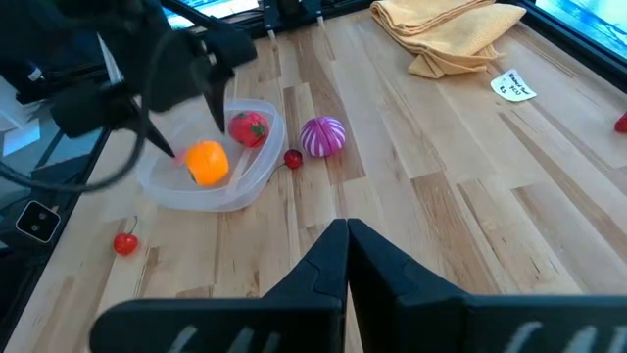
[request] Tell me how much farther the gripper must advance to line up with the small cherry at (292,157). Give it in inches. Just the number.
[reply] 11.3
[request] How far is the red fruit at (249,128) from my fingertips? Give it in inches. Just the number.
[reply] 13.1
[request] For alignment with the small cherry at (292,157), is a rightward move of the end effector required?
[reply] no
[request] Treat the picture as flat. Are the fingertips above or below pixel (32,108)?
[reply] below
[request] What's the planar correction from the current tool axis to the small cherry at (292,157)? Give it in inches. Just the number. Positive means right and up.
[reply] [-1.7, -2.4]
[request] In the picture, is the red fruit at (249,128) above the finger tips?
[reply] yes
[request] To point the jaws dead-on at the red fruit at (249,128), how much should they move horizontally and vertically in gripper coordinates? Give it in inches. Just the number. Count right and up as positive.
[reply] [-4.0, -1.2]
